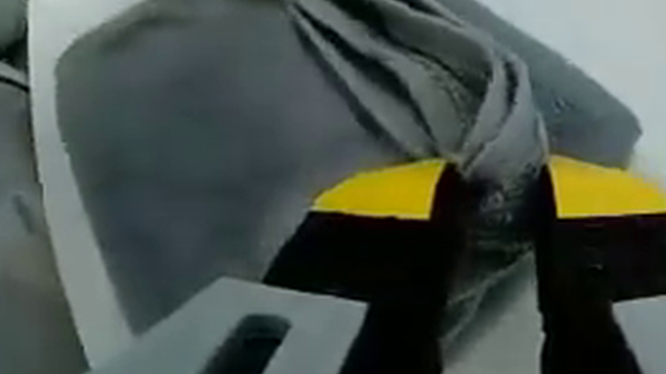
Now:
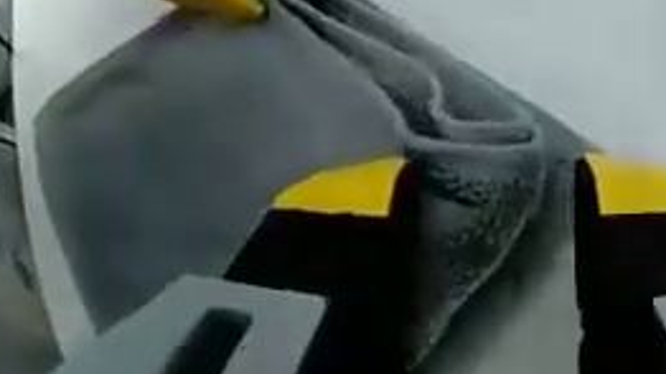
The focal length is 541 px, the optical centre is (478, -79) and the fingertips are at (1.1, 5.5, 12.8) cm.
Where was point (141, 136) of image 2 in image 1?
[160, 100]
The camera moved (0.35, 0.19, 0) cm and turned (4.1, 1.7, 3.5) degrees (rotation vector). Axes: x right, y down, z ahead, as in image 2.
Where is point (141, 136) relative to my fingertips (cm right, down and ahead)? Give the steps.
In image 1: (160, 100)
Lens distortion: too large to triangulate
Estimated depth ≈ 15.9 cm
Right of the camera ≈ -12.4 cm
Down from the camera ≈ 7.9 cm
Offset = (right, down, depth) - fingertips = (-12.4, 7.9, 15.9) - (1.1, 5.5, 12.8) = (-13.5, 2.4, 3.1) cm
Would the fingertips close on that exact spot? no
